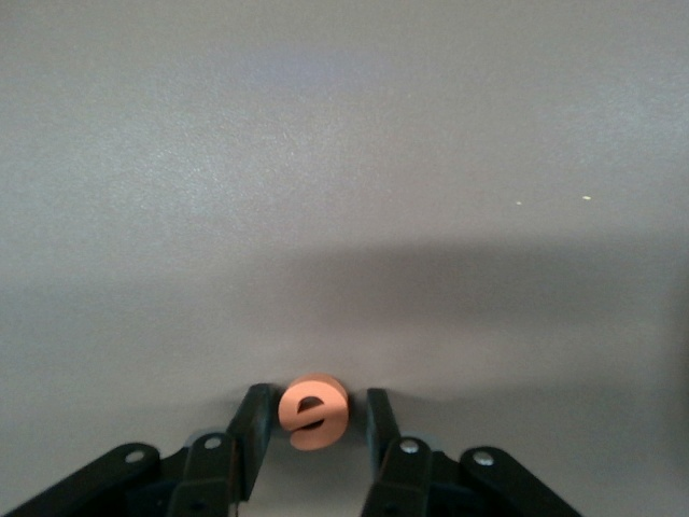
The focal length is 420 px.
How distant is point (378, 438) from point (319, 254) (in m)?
0.07

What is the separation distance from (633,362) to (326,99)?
145 millimetres

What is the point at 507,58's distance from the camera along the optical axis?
142 mm

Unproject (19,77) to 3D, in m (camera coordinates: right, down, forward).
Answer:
(-0.120, -0.067, 0.151)

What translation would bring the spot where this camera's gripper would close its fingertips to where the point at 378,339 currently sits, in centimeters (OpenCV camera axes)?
(2.2, -3.1, -1.1)

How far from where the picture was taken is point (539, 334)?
0.15m

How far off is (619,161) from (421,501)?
0.423ft

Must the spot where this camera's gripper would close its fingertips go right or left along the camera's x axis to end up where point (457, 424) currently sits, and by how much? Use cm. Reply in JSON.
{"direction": "right", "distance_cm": 5.2}

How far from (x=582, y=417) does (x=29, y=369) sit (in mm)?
211

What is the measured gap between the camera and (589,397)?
151mm

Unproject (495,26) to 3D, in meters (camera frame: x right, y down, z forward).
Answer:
(0.051, -0.080, 0.141)

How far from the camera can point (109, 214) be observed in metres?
0.15

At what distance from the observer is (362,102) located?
14.6cm

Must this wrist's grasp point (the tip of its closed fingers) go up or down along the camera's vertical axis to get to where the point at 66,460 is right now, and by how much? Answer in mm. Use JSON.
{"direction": "down", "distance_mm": 19}

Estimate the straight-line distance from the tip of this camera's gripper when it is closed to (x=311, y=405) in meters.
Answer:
0.02

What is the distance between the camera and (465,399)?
15.3cm

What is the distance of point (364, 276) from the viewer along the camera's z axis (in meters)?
0.15

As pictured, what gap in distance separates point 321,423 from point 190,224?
0.284ft

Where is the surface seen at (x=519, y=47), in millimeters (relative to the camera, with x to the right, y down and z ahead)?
(59, -73, 142)

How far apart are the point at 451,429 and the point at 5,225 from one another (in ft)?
0.60

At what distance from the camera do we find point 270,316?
0.15 meters

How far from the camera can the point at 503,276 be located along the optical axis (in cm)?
14.9
